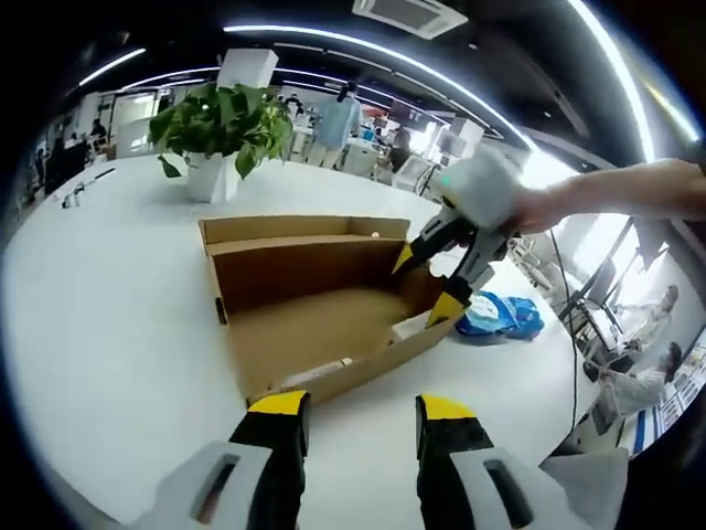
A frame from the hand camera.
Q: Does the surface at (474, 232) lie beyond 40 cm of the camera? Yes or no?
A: no
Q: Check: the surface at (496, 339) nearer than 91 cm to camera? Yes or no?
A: yes
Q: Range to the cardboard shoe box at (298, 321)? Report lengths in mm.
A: about 287 mm
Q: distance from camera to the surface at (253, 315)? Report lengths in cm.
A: about 26.8 cm
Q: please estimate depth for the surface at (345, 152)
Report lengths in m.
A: about 2.634 m
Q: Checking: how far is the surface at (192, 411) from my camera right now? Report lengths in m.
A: about 0.156 m
